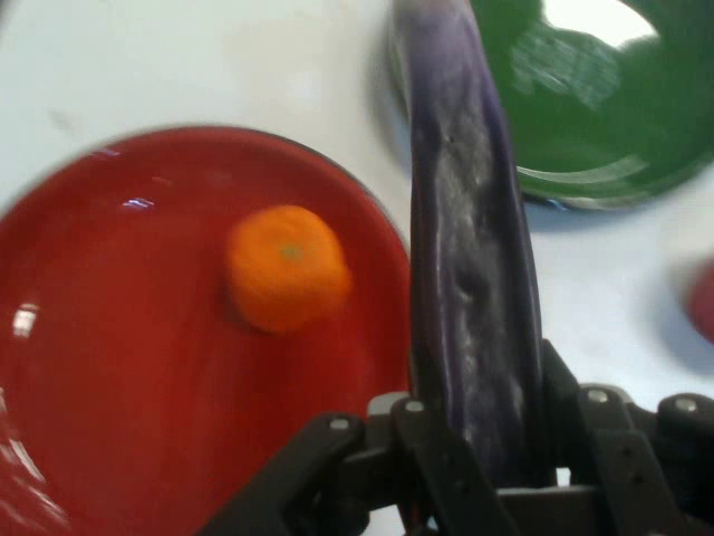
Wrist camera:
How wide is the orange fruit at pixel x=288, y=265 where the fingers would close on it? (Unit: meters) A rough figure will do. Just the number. 0.06
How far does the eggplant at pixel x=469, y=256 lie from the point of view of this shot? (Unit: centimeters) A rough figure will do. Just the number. 17
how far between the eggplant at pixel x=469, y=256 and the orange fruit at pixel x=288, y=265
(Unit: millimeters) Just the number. 175
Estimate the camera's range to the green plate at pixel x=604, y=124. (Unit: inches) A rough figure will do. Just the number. 16
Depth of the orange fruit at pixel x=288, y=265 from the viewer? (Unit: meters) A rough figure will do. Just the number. 0.33
